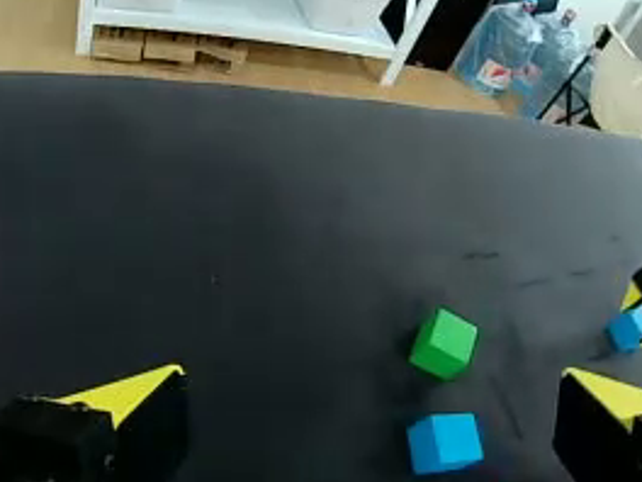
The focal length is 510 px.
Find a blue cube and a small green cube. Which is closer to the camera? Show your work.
Blue cube: pixel (441, 444), depth ≈ 25.5 cm
Small green cube: pixel (441, 349), depth ≈ 30.1 cm
Compare the depths: 25.5 < 30.1
Closer: blue cube
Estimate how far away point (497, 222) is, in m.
0.46
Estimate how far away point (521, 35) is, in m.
1.99
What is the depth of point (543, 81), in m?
2.13
